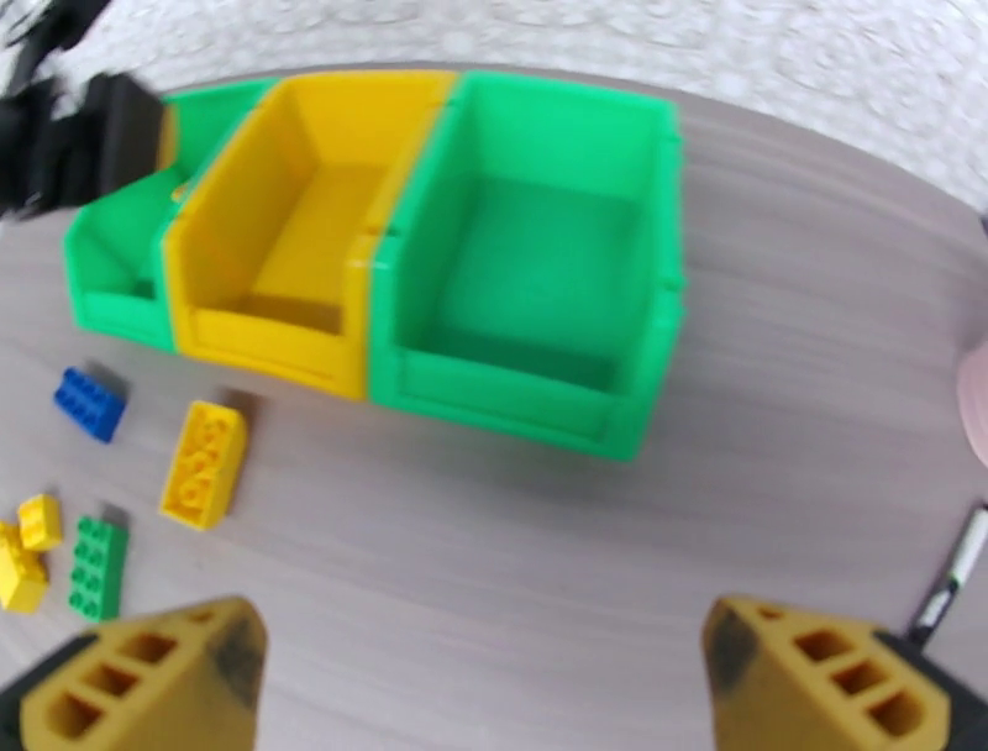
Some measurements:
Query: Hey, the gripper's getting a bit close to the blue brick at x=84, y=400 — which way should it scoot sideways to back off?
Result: Right
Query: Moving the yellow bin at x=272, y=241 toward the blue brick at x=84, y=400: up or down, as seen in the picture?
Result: Down
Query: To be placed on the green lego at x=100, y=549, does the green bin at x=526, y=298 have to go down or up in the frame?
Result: Down
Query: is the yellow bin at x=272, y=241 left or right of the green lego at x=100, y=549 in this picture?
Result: Right
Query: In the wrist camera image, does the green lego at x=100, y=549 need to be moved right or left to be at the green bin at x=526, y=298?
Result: Right
